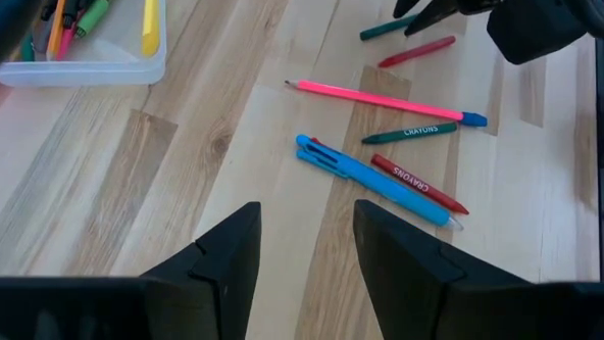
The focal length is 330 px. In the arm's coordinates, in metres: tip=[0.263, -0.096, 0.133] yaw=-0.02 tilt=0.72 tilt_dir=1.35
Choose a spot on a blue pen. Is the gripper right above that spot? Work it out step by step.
Blue pen: at (374, 177)
Going straight down, the gripper lands at: (261, 253)
Error right in the image ≈ 0.086 m
Error up in the image ≈ 0.057 m
Image right, in the arm's axes = (cos(yaw), sin(yaw)) = (cos(-0.02), sin(-0.02)) = (1.000, -0.020)
Image up, in the arm's axes = (-sin(yaw), cos(yaw)) = (0.020, 1.000)
Move = error right × image right + error up × image up = 0.086 × (1.000, -0.020) + 0.057 × (0.020, 1.000) = (0.087, 0.055) m
New position = tip + move = (0.263, -0.096) + (0.087, 0.055) = (0.350, -0.041) m
Length of the move = √(0.087² + 0.055²) = 0.103 m
Lined up (within 0.02 m)? 0.103 ≥ 0.02, so no
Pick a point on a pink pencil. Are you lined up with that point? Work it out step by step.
Pink pencil: at (380, 101)
Going straight down, the gripper lands at: (261, 253)
Error right in the image ≈ 0.099 m
Error up in the image ≈ 0.127 m
Image right, in the arm's axes = (cos(yaw), sin(yaw)) = (cos(-0.02), sin(-0.02)) = (1.000, -0.020)
Image up, in the arm's axes = (-sin(yaw), cos(yaw)) = (0.020, 1.000)
Move = error right × image right + error up × image up = 0.099 × (1.000, -0.020) + 0.127 × (0.020, 1.000) = (0.102, 0.125) m
New position = tip + move = (0.263, -0.096) + (0.102, 0.125) = (0.365, 0.029) m
Length of the move = √(0.102² + 0.125²) = 0.161 m
Lined up (within 0.02 m)? 0.161 ≥ 0.02, so no
